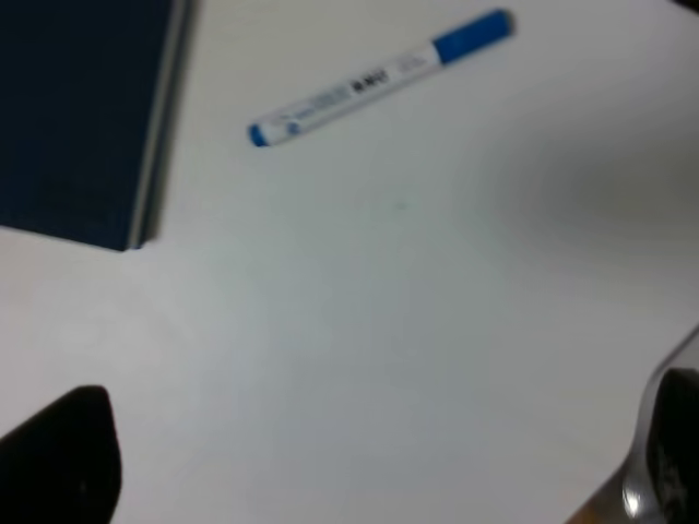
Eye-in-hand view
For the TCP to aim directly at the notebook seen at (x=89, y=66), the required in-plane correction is 14.3 cm to the left and 3.4 cm up.
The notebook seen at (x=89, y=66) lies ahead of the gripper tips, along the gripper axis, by 26.8 cm.
